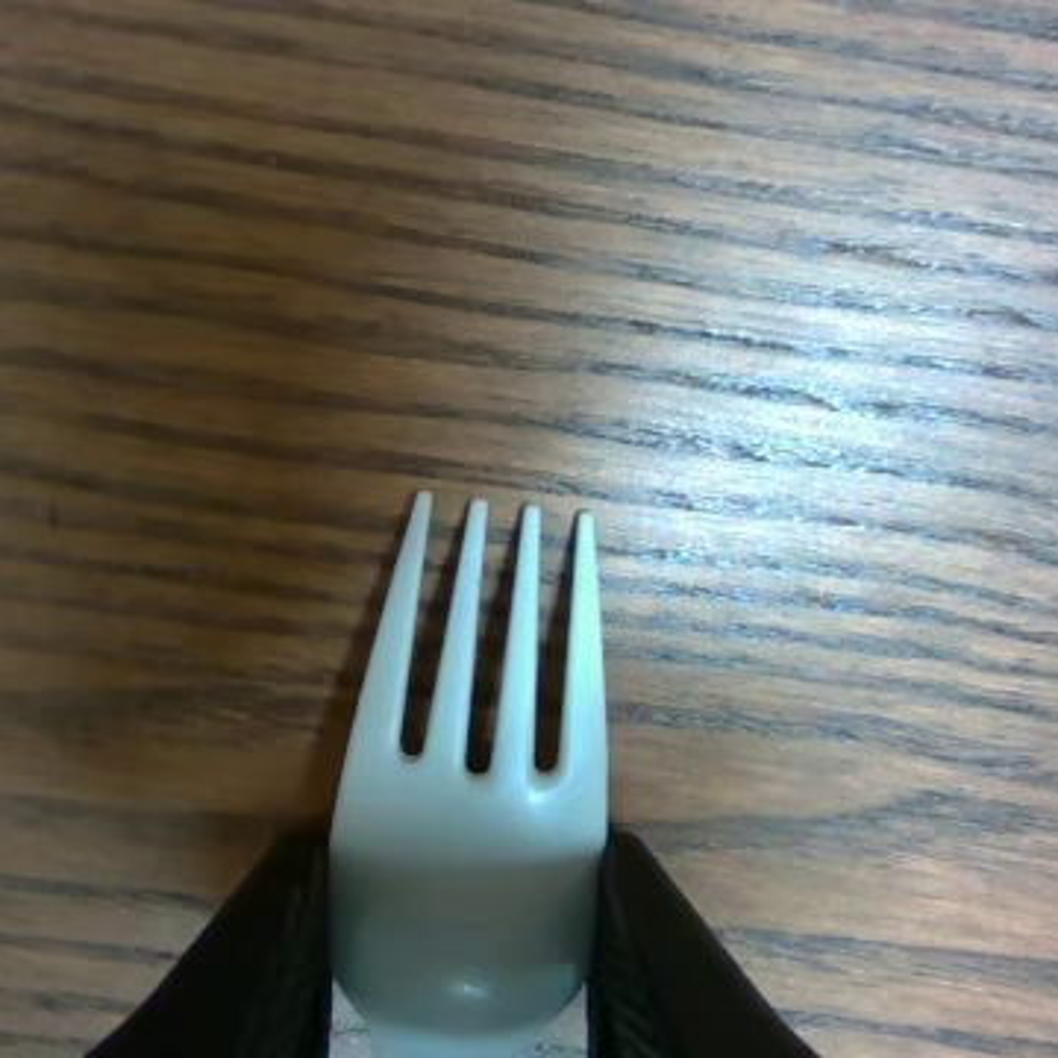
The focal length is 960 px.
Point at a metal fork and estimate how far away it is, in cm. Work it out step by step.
Pixel: (468, 850)
Edge pixels: (345, 768), (608, 798)
Size in the image = √((608 - 345)² + (798 - 768)²) = 265 px
Real size ≈ 2.5 cm
Distance = focal length · real size / size in the image = 960 · 2.5 / 265 = 9.1 cm
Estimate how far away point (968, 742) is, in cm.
9.6
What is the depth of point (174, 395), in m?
0.092
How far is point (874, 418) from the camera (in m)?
0.091
